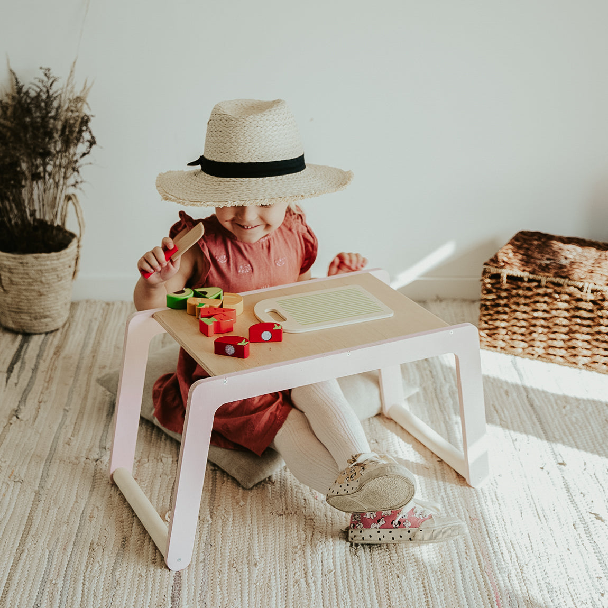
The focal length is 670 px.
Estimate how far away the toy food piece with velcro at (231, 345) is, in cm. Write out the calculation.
Edges: (214, 343), (249, 348)
Real size: about 5.4 cm
Size in the image = sqrt((249 - 214)^2 + (348 - 343)^2) = 35 px
Depth = focal length * real size / size in the image = 670 * 5.4 / 35 = 103.4 cm
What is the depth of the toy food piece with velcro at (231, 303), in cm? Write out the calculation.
Edges: (237, 293), (237, 315)
Real size: about 3.7 cm
Size in the image = 315 - 293 = 22 px
Depth = focal length * real size / size in the image = 670 * 3.7 / 22 = 112.7 cm
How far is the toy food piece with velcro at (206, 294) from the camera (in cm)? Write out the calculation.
Edges: (192, 290), (223, 294)
Real size: about 5.4 cm
Size in the image = sqrt((223 - 192)^2 + (294 - 290)^2) = 31 px
Depth = focal length * real size / size in the image = 670 * 5.4 / 31 = 116.7 cm
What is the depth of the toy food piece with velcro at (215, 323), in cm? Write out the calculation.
Edges: (198, 317), (236, 317)
Real size: about 6.2 cm
Size in the image = 236 - 198 = 38 px
Depth = focal length * real size / size in the image = 670 * 6.2 / 38 = 109.3 cm
